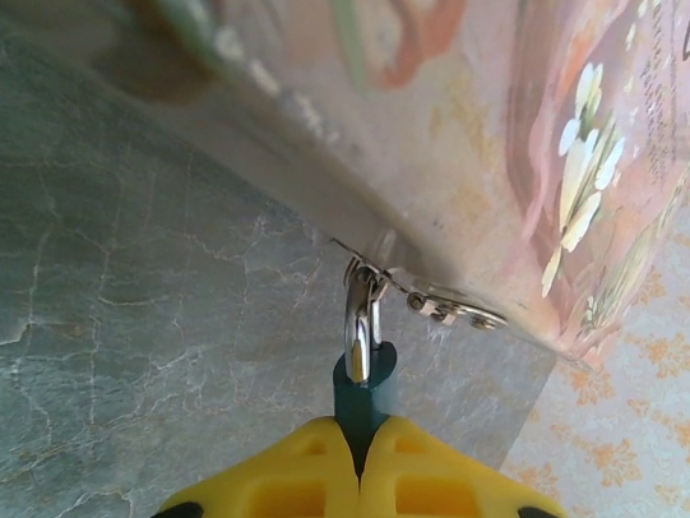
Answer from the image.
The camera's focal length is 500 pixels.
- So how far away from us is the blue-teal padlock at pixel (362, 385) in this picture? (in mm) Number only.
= 92
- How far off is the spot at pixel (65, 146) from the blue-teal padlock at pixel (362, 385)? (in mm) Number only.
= 76
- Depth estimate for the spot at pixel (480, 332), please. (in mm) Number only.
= 328
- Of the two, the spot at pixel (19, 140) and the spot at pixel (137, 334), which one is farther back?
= spot at pixel (137, 334)
